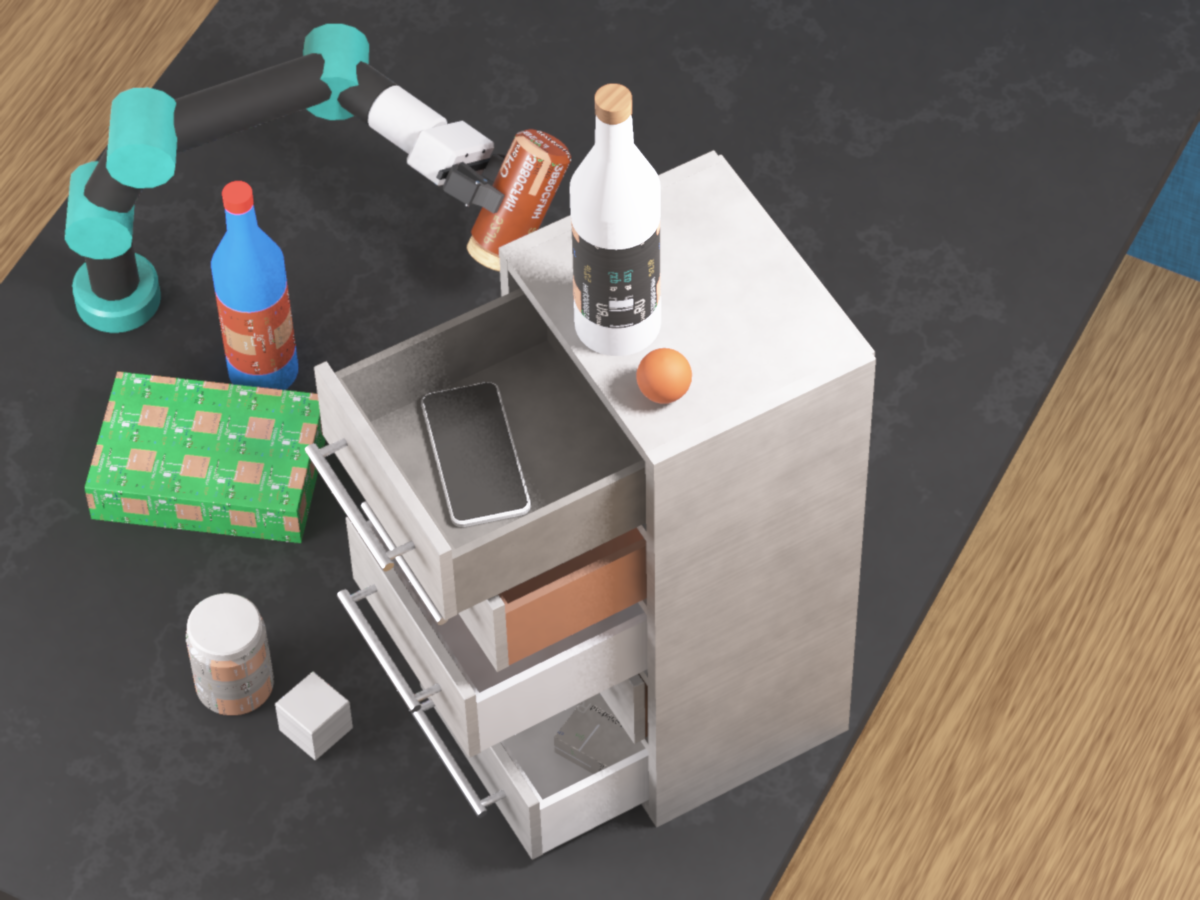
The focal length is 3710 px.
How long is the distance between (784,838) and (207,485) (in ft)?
2.35

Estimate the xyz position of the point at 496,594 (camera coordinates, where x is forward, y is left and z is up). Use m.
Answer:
(3.263, 0.091, -0.127)

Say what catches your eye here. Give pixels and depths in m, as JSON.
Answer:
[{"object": "block", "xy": [314, 715], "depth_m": 3.721}, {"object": "bottle", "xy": [253, 299], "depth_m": 3.881}]

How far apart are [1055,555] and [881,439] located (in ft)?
2.49

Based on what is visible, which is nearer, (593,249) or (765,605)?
(593,249)

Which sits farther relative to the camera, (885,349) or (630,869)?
(885,349)

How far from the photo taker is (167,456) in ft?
12.81

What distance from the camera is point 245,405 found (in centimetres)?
394.1

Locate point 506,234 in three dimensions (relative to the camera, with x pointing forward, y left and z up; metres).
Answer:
(3.950, 0.100, 0.230)

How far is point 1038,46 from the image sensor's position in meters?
4.30

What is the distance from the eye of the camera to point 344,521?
12.869 feet

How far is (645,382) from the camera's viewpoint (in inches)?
126.07

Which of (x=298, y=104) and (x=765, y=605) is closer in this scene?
(x=765, y=605)

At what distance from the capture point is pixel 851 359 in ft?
10.68

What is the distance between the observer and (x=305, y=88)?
13.092 feet

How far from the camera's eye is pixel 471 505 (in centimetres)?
330.6

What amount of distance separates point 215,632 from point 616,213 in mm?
813

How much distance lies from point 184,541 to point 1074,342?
99.4cm
